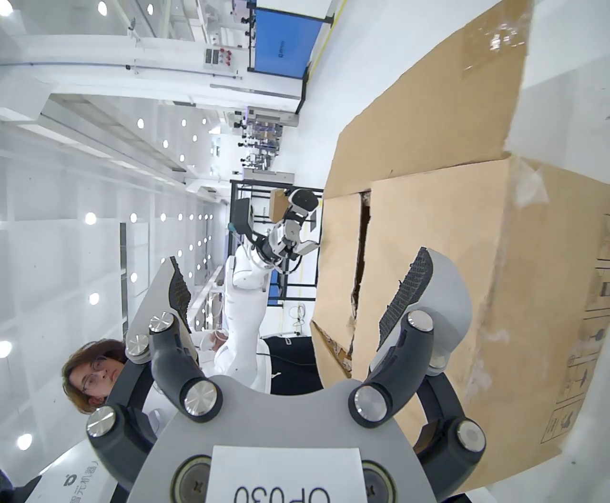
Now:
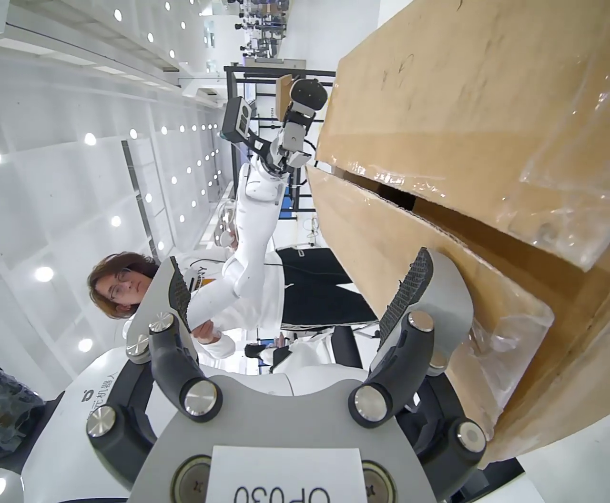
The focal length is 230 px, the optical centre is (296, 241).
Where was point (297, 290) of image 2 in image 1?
[283, 380]
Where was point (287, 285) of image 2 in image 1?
[274, 374]
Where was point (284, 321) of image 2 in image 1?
hidden
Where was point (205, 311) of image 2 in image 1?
hidden
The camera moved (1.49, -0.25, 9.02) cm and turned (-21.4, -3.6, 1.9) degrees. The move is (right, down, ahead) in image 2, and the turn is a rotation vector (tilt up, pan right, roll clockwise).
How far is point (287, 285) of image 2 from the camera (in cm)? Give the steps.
Same point in image 1: (274, 374)
Lens distortion: small
Without the rotation = (274, 374) rotated by (21.4, 3.6, -1.9) degrees = (293, 276)
Disparity in y = 276 - 285 = -9 px, too small to triangulate
Depth by eye: about 86.4 cm
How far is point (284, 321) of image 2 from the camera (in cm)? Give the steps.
Same point in image 1: hidden, so can't triangulate
Depth by eye: about 86.1 cm
